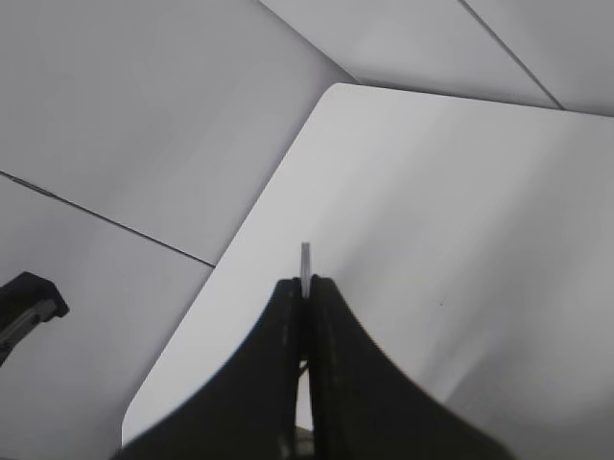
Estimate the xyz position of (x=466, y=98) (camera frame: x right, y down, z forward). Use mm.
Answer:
(157, -115, 473)

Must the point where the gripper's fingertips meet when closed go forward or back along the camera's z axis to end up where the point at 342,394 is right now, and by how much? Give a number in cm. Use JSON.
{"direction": "back", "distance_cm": 5.1}

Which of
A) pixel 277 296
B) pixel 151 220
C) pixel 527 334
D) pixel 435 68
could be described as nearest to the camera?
pixel 277 296

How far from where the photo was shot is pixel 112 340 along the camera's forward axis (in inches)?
28.42

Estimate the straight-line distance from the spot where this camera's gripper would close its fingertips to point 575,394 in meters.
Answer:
0.20

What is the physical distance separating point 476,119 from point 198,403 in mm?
398

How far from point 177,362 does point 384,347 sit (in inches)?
16.72

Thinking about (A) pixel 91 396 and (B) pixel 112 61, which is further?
(A) pixel 91 396

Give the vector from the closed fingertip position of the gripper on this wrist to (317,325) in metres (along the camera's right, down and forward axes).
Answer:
(0.003, -0.003, -0.028)

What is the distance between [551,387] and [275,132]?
0.56 metres

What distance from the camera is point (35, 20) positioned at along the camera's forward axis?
578mm

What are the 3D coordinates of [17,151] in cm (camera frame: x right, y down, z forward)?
(-37.3, -7.8, 60.7)

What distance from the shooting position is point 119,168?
662 mm

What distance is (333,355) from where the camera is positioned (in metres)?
0.08

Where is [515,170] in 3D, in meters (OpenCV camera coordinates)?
(0.153, -0.032, 0.350)

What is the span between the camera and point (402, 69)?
1.719ft

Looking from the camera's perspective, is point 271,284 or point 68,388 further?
point 68,388

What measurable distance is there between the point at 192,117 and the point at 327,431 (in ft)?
2.17

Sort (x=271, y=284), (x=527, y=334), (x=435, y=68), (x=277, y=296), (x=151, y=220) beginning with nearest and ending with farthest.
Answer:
(x=277, y=296)
(x=527, y=334)
(x=435, y=68)
(x=271, y=284)
(x=151, y=220)

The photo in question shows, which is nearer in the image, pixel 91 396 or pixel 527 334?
pixel 527 334

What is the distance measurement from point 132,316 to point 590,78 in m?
0.66

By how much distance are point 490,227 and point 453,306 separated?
63mm

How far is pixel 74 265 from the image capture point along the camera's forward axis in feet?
2.20

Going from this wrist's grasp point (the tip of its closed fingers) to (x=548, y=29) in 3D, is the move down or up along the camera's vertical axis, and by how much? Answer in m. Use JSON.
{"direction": "up", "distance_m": 0.132}

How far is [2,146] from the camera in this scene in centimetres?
59.9

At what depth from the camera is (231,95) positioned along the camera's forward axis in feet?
2.28

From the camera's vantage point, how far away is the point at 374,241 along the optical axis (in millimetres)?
450
